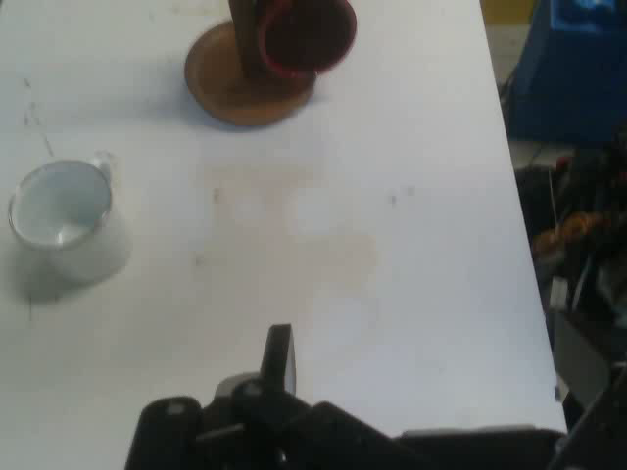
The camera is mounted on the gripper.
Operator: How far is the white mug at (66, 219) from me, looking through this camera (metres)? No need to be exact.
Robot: Approximately 0.58 m
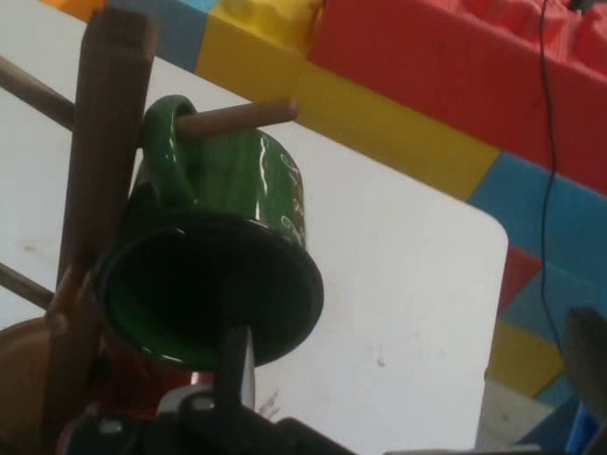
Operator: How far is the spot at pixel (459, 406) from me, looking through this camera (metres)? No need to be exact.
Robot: Approximately 0.56 m
